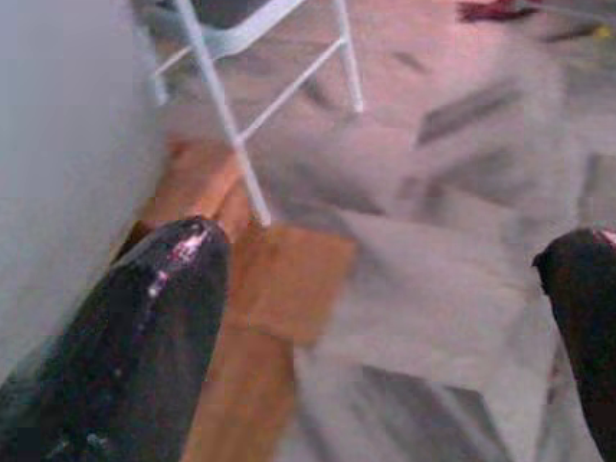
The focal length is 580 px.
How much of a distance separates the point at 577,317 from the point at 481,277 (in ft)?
3.301

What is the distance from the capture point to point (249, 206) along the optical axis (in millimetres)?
1100

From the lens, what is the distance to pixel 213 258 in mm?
96

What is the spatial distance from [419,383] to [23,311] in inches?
22.82

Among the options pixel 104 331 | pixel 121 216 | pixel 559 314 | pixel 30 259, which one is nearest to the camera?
pixel 104 331

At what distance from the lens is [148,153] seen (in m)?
0.883

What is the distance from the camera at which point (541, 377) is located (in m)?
0.927

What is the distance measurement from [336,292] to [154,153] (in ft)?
1.274

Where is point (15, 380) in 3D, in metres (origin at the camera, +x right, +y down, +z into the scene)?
(-0.031, 0.016, 0.064)

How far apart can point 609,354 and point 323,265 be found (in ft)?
3.263

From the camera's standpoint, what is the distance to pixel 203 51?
2.917 feet

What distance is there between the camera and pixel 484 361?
94.8cm

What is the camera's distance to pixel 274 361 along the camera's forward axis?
3.130 feet

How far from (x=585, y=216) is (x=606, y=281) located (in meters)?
1.183

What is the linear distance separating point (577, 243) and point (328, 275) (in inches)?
38.13

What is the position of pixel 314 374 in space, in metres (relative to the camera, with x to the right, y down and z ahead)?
(0.011, 0.231, 0.944)

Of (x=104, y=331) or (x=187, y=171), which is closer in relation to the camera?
(x=104, y=331)

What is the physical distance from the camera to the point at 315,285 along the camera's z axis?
41.11 inches

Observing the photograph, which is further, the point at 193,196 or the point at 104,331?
the point at 193,196

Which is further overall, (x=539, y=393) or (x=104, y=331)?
(x=539, y=393)

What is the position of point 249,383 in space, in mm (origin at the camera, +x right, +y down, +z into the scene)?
(-91, 241, 932)

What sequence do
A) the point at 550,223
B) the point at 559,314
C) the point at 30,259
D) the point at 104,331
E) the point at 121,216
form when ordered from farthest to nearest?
the point at 550,223 > the point at 121,216 > the point at 30,259 > the point at 559,314 > the point at 104,331

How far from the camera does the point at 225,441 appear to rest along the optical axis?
0.878m
